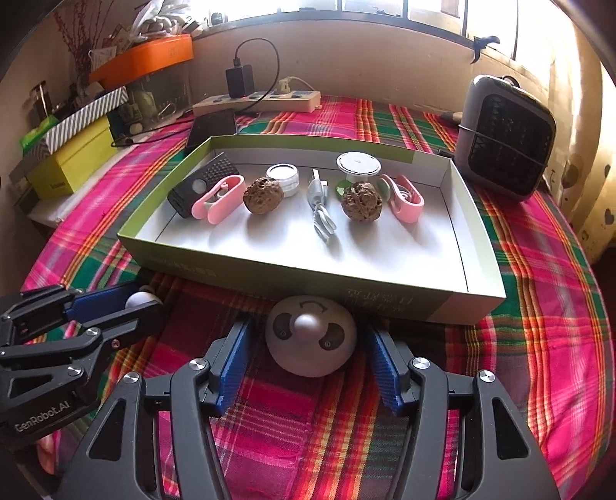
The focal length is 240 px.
Query: Fingers open to 2.8 centimeters. Is the round white panda-faced gadget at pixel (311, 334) too wide for them? Answer yes or no.
Result: yes
Query: If someone slid the grey heater over to the box at pixel (431, 269), would it travel up or down in the frame?
Result: down
Query: Would you say the round white panda-faced gadget is closer to the viewer than the grey heater, or farther from the viewer?
Result: closer
Query: Which way must the round white panda-faced gadget move to reach the box at pixel (431, 269), left or right?
Result: right
Query: Up or down in the image: which way must the round white panda-faced gadget move to reach the grey heater?
Result: up
Query: To bring the grey heater to the round white panda-faced gadget, should the robot move it toward the left or the right side of the image?
Result: left
